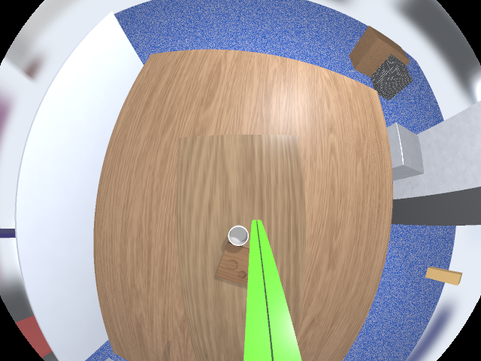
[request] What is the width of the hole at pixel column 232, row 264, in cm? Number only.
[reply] 2.5
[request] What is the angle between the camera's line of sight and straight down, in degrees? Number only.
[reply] 9
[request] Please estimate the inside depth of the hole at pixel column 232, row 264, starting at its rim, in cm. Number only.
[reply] 0.5
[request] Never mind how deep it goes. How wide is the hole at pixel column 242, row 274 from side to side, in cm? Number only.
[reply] 1.9
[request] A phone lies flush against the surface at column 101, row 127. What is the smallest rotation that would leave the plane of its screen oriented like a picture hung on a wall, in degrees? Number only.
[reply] 0
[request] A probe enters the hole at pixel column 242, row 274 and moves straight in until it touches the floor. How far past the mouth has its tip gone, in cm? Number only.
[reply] 0.7
